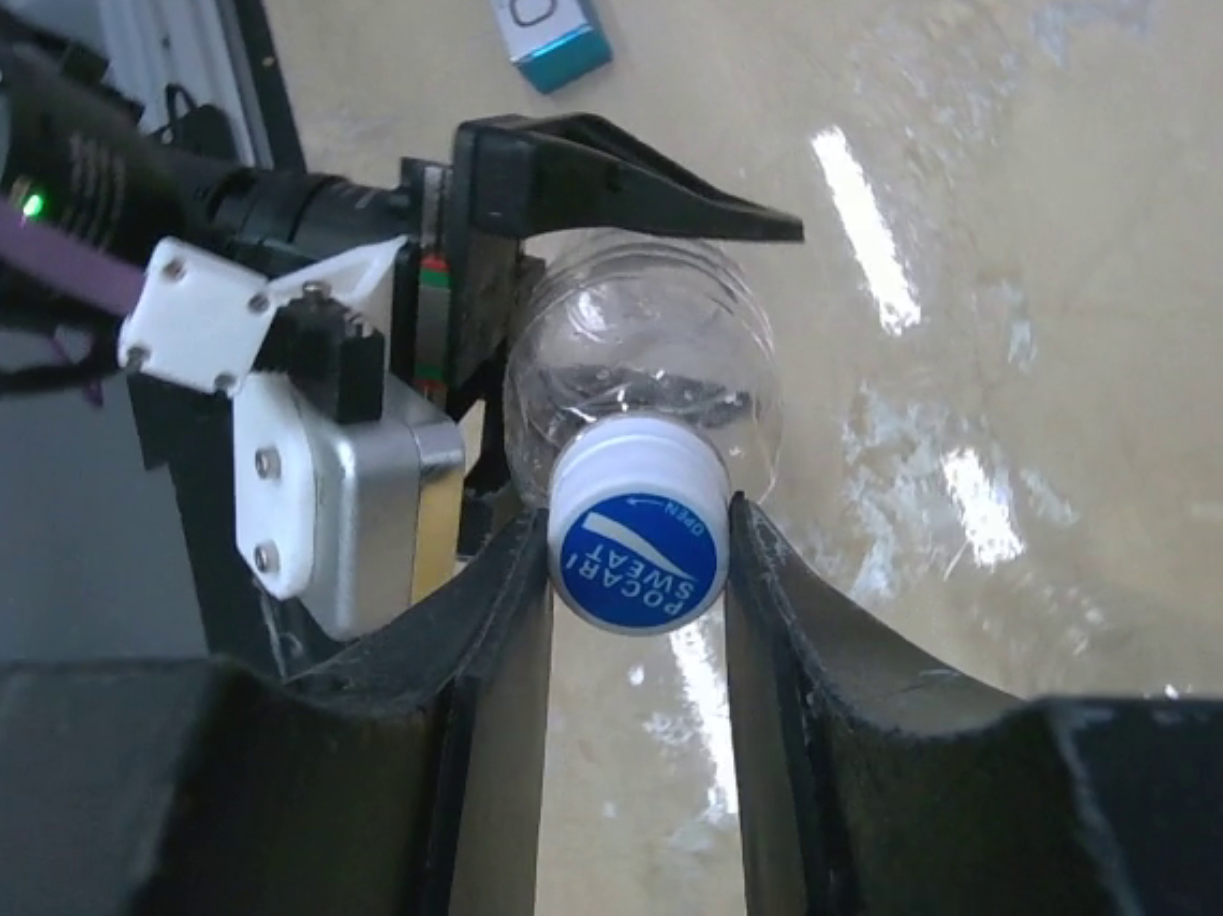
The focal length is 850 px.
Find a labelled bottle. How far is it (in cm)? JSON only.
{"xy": [634, 563], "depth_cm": 12.5}
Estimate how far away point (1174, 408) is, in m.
0.385
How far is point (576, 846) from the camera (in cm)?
44.0
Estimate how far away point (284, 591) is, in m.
0.154
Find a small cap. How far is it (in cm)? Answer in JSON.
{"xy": [642, 488], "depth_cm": 12.2}
